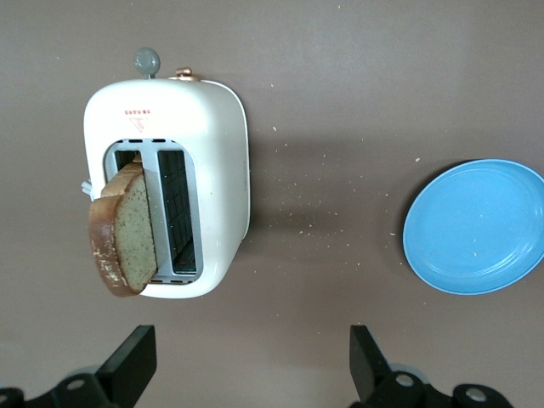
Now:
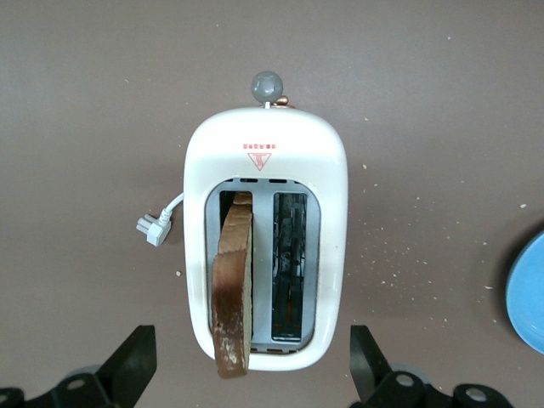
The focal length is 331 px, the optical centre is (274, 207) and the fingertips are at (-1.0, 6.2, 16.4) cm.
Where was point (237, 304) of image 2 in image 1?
[109, 234]
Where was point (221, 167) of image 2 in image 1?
[110, 131]
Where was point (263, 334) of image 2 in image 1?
[165, 268]
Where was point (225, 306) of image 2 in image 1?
[99, 236]
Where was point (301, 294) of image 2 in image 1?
[191, 234]
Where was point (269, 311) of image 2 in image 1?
[168, 249]
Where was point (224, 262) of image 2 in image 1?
[99, 203]
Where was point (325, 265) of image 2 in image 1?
[203, 209]
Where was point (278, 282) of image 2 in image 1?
[176, 226]
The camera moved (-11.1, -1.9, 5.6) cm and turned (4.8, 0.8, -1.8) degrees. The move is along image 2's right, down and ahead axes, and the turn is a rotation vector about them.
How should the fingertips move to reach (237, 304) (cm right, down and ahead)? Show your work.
In image 1: (109, 234)
Lens distortion: small
Corrected for the turn = (109, 234) rotated by (-4.8, -0.8, 1.8) degrees = (100, 257)
Disparity in x = 100 - 237 = -137 px
Pixels from centre = 100 - 274 = -174 px
Depth = (focal length * move right - pixels from centre * move ahead) / disparity = (331 * (-11.1) - (-174) * 5.6) / (-137) = (-3674.1 - (-974.4)) / (-137) = -2699.7 / (-137) = 19.7 cm
Right of the camera = (x - centre x) * depth / focal length = (237 - 274) * 19.7 / 331 = -2.2 cm
Down from the camera = (y - centre y) * depth / focal length = (304 - 207) * 19.7 / 331 = 5.8 cm
Offset = (right, down, depth) - fingertips = (-2.2, 5.8, 19.7) - (-1.0, 6.2, 16.4) = (-1.2, -0.4, 3.3) cm
Would closing now pinch that exact spot? no
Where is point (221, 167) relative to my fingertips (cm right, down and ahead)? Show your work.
In image 1: (110, 131)
Lens distortion: small
Corrected for the turn = (110, 131) rotated by (-4.8, -0.8, 1.8) degrees = (109, 154)
Disparity in x = 109 - 221 = -112 px
Pixels from centre = 109 - 274 = -165 px
Depth = (focal length * move right - pixels from centre * move ahead) / disparity = (331 * (-11.1) - (-165) * 5.6) / (-112) = (-3674.1 - (-924)) / (-112) = -2750.1 / (-112) = 24.6 cm
Right of the camera = (x - centre x) * depth / focal length = (221 - 274) * 24.6 / 331 = -3.9 cm
Down from the camera = (y - centre y) * depth / focal length = (167 - 207) * 24.6 / 331 = -3.0 cm
Offset = (right, down, depth) - fingertips = (-3.9, -3.0, 24.6) - (-1.0, 6.2, 16.4) = (-2.9, -9.2, 8.2) cm
Would closing now pinch that exact spot? no
